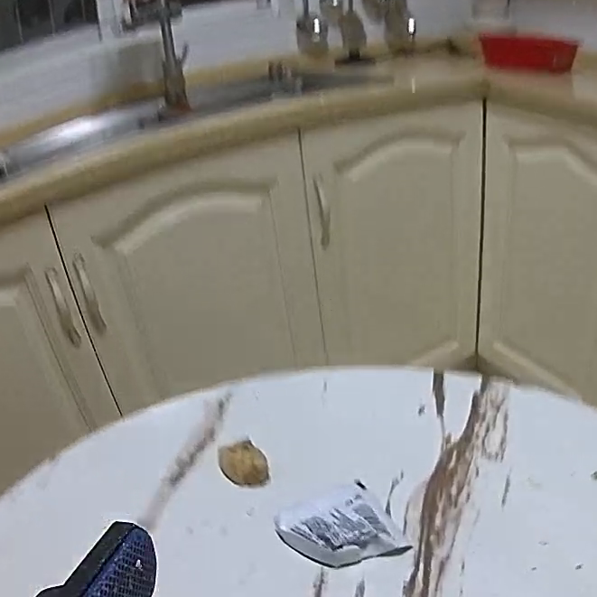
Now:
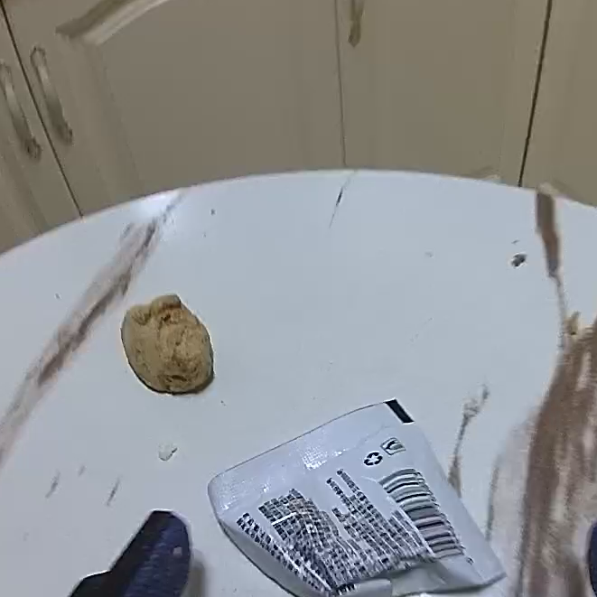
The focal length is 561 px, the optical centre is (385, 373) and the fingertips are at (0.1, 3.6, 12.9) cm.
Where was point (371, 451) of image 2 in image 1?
[348, 499]
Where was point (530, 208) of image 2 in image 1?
[430, 381]
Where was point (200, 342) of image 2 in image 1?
[263, 460]
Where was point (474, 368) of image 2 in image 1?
[395, 462]
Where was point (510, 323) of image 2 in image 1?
[414, 440]
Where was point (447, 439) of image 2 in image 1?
[384, 495]
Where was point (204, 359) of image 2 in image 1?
[265, 468]
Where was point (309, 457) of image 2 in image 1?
[319, 503]
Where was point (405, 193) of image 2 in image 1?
[360, 385]
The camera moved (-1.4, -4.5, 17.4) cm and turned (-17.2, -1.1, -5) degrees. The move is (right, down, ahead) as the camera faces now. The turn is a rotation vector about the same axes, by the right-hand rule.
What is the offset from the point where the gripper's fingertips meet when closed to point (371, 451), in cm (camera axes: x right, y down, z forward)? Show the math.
In image 1: (348, 499)
Lens distortion: small
Without the rotation = (348, 499) rotated by (17.2, 1.1, 5) degrees = (356, 325)
Disparity in y = 325 - 451 = -126 px
Pixels from centre = 325 - 373 = -48 px
Depth = (focal length · move down - pixels from centre · move ahead) / disparity = (561 · (-4.5) - (-48) · 17.4) / (-126) = (-2524.5 - (-835.2)) / (-126) = -1689.3 / (-126) = 13.4 cm
Right of the camera = (x - centre x) · depth / focal length = (371 - 385) · 13.4 / 561 = -0.3 cm
Down from the camera = (y - centre y) · depth / focal length = (451 - 373) · 13.4 / 561 = 1.9 cm
Offset = (right, down, depth) - fingertips = (-0.3, 1.9, 13.4) - (0.1, 3.6, 12.9) = (-0.4, -1.7, 0.5) cm
Between the fingers? maybe
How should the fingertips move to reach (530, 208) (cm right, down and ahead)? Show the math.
In image 1: (430, 381)
Lens distortion: too large to triangulate
Estimated depth ≈ 20.9 cm
Right of the camera ≈ 5.7 cm
Down from the camera ≈ -6.5 cm
Offset = (right, down, depth) - fingertips = (5.7, -6.5, 20.9) - (0.1, 3.6, 12.9) = (5.6, -10.1, 8.0) cm
Between the fingers? no
